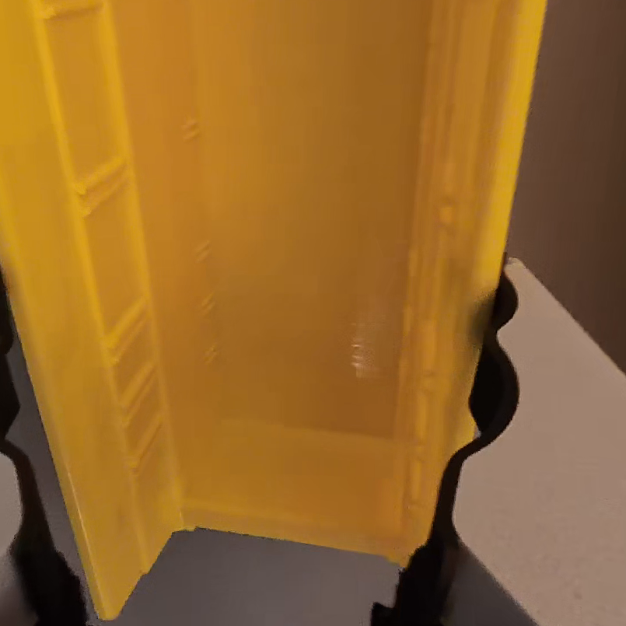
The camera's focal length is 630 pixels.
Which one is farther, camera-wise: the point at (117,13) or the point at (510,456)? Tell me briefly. The point at (117,13), by depth.
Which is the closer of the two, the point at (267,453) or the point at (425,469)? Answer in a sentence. It's the point at (425,469).
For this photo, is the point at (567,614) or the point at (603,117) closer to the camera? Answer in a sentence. The point at (567,614) is in front.
